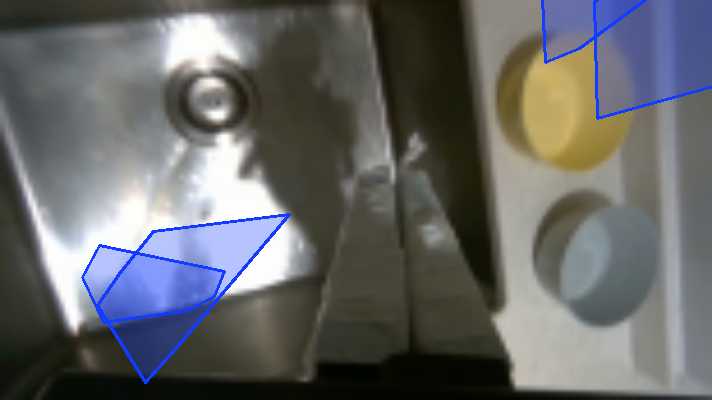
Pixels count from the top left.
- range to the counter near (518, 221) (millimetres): 359
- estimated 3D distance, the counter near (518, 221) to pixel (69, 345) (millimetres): 557
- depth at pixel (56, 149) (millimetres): 431
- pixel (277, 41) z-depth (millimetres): 487
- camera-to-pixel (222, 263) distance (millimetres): 498
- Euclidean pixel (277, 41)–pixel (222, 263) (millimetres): 315
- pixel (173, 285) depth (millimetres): 483
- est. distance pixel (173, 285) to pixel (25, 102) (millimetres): 278
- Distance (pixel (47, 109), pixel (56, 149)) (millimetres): 47
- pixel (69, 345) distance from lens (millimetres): 447
